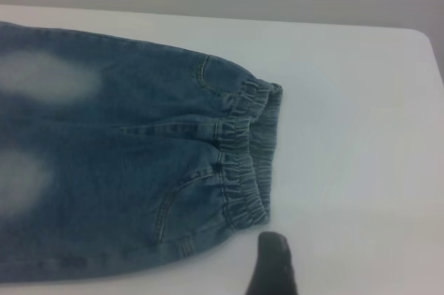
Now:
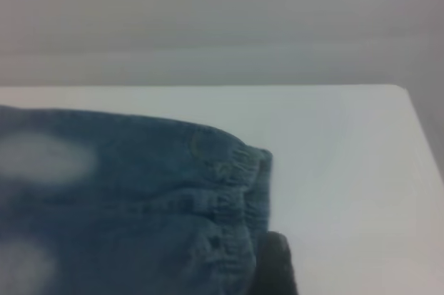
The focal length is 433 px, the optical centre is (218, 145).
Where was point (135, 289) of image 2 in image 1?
[133, 206]
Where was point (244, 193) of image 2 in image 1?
[251, 123]
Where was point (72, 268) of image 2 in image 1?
[69, 182]
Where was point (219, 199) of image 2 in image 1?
[224, 127]
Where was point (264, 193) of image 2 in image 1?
[271, 125]
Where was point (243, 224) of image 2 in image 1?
[248, 152]
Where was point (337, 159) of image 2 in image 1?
[349, 98]
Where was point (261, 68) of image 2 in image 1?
[277, 5]
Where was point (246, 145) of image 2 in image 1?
[256, 78]
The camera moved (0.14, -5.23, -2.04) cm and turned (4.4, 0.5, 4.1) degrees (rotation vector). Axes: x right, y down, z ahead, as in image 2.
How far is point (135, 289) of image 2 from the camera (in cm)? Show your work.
Same point in image 1: (133, 206)
Lens distortion: small
Corrected for the turn = (133, 206) rotated by (-4.4, -0.5, -4.1) degrees = (134, 247)
Disparity in y = 247 - 289 = -42 px
Pixels from centre = 247 - 145 = 102 px
Depth = (focal length * move down - pixels from centre * move ahead) / disparity = (433 * (-5.23) - 102 * (-2.04)) / (-42) = (-2264.59 - (-208.08)) / (-42) = -2056.51 / (-42) = 49.0 cm
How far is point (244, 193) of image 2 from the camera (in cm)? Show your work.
Same point in image 1: (251, 123)
Lens distortion: small
Corrected for the turn = (251, 123) rotated by (-4.4, -0.5, -4.1) degrees = (247, 154)
Disparity in y = 154 - 193 = -39 px
Pixels from centre = 154 - 145 = 9 px
Depth = (focal length * move down - pixels from centre * move ahead) / disparity = (433 * (-5.23) - 9 * (-2.04)) / (-39) = (-2264.59 - (-18.36)) / (-39) = -2246.23 / (-39) = 57.6 cm
